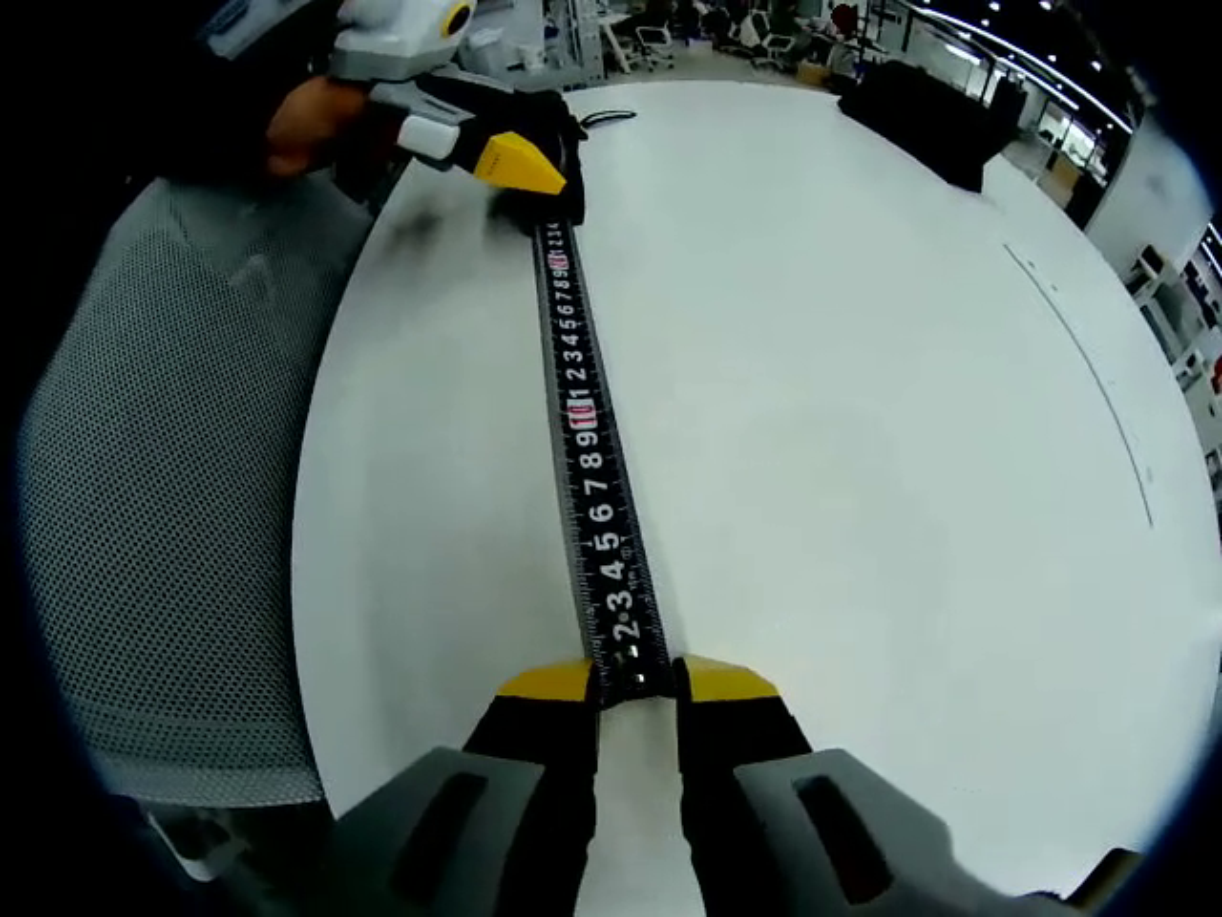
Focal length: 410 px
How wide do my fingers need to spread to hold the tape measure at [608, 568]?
2.4 cm or so.
